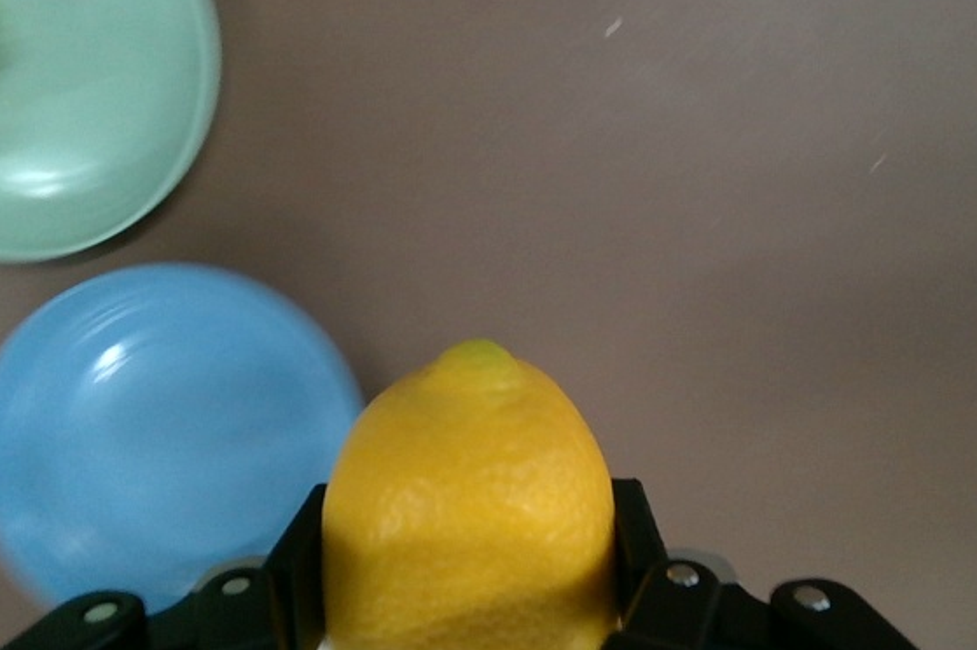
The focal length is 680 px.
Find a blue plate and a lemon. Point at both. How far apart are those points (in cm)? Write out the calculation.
Blue plate: pixel (165, 409), depth ≈ 35.7 cm
Lemon: pixel (469, 505), depth ≈ 11.8 cm
Gap in the image plane ≈ 18.4 cm
Depth gap = 35.7 - 11.8 = 23.9 cm
Distance = √(gap in the image plane² + depth gap²) = √(18.4² + 23.9²) = 30.2 cm
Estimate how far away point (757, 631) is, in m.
0.105
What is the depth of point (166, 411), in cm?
35.7
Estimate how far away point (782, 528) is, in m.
0.379
